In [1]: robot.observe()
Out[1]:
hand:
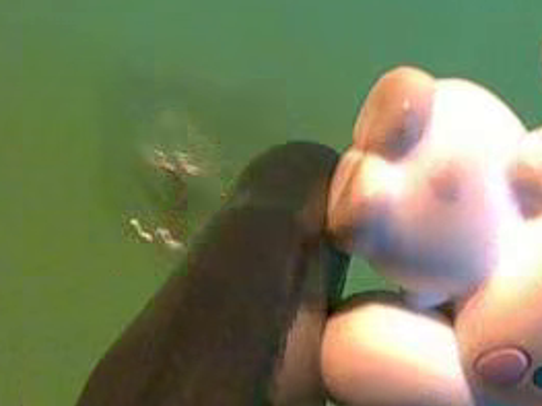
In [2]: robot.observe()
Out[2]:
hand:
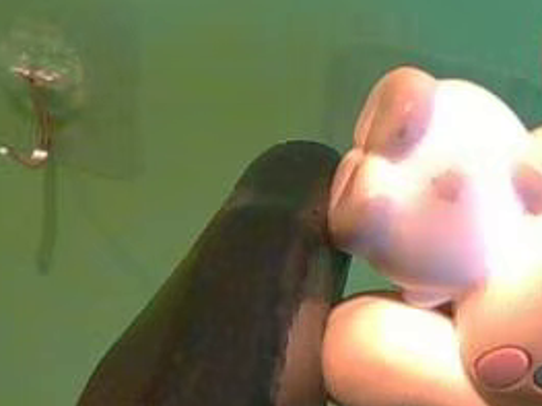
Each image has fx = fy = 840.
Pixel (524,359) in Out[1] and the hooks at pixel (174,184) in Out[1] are 7.4 inches apart.
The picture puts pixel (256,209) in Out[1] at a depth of 3.4 inches.
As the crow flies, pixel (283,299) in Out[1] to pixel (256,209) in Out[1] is 0.6 inches.
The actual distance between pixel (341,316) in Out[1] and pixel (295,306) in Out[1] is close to 0.6 inches.
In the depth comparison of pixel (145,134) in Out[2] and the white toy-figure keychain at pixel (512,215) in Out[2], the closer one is the white toy-figure keychain at pixel (512,215) in Out[2].
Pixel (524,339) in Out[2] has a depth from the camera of 3.2 inches.
